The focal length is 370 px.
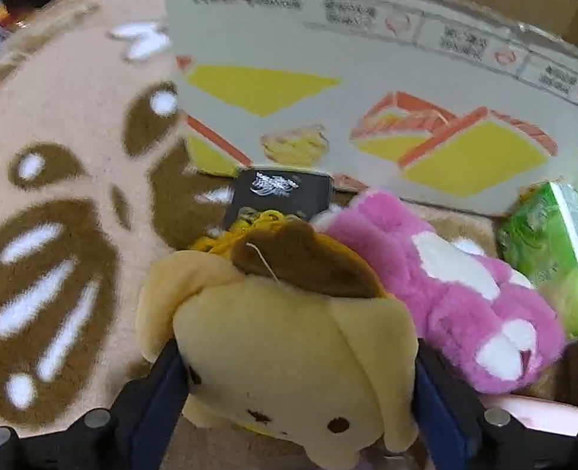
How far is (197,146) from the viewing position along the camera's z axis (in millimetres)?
162

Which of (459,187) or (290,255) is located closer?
(290,255)

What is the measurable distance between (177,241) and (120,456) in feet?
0.391

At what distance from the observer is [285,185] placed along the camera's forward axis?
0.164 metres

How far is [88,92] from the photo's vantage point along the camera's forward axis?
21.1cm

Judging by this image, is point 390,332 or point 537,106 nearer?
point 390,332

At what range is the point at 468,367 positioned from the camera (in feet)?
0.337

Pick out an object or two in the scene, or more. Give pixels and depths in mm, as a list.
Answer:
- open cardboard box (421, 100): 124 mm
- black packet (281, 195): 161 mm
- tan dog plush (296, 355): 88 mm

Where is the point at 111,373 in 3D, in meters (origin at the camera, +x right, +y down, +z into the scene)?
(-0.079, 0.061, 0.141)

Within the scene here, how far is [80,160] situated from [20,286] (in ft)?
0.257

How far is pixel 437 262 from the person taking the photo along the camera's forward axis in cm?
13.1

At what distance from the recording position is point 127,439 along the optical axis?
6.4 centimetres

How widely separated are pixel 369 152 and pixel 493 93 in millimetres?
60

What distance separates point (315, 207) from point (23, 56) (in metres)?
0.352

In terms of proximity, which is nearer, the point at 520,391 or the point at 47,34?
the point at 520,391

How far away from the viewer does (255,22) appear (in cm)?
10.2

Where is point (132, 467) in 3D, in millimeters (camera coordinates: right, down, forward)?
(-33, 48, 60)

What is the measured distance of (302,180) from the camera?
0.166 meters
